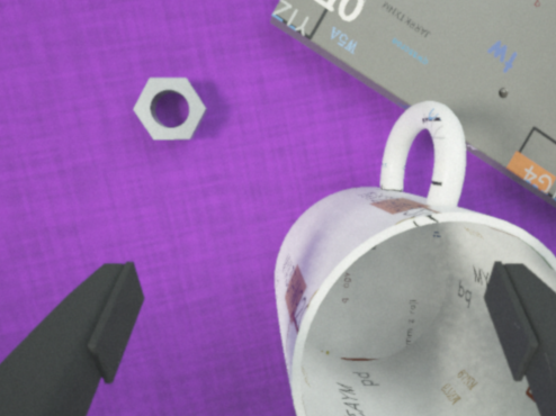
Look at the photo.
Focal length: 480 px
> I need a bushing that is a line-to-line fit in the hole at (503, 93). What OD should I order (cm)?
0.5
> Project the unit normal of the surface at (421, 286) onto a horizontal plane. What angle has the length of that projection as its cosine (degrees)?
90
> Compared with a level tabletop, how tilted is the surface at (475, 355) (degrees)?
89
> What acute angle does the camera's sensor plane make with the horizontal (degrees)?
9
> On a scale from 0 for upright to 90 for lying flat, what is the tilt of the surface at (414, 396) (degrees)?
1
